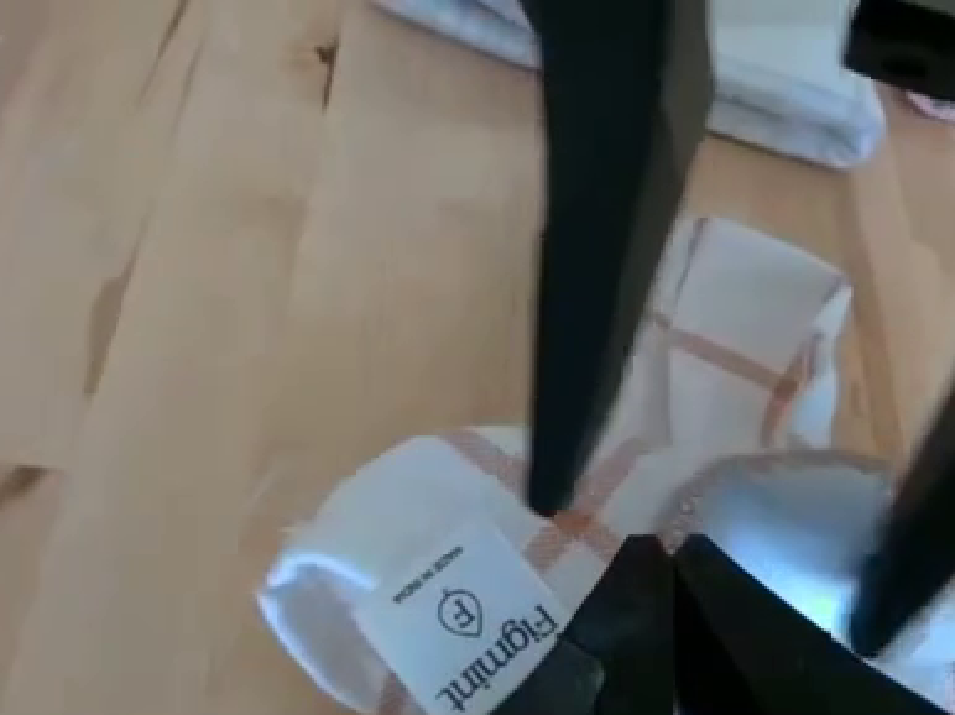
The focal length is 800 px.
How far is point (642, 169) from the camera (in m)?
0.094
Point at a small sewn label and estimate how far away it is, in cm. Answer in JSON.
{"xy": [463, 619], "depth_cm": 11.8}
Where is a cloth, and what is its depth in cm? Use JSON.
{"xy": [800, 110], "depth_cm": 34.9}
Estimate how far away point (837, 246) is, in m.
0.356
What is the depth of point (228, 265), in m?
0.247
